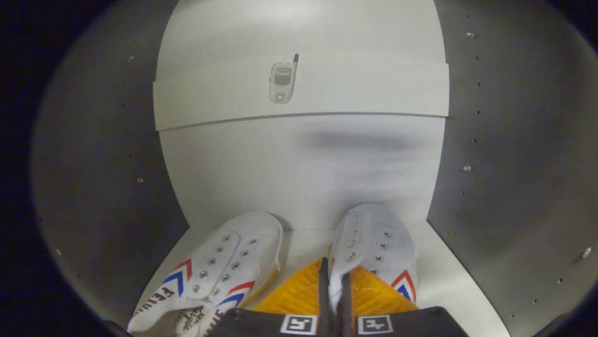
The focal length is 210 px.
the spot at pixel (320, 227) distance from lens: 10 inches
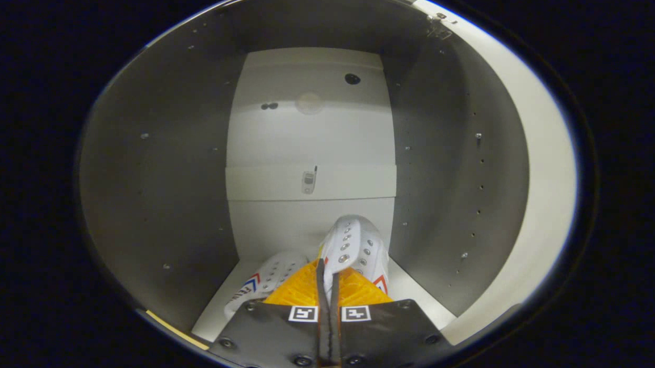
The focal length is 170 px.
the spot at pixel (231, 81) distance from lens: 10 inches
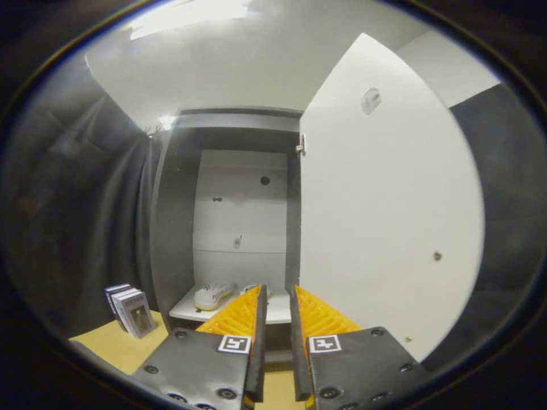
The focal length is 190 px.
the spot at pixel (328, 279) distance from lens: 11 inches
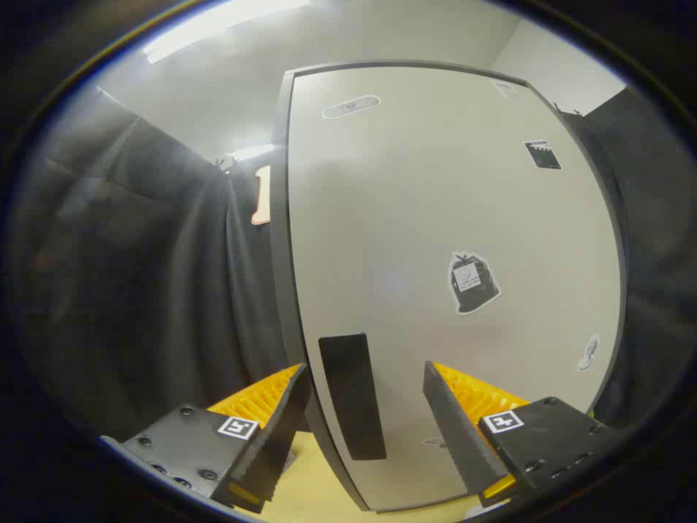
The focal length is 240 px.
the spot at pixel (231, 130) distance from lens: 38 inches
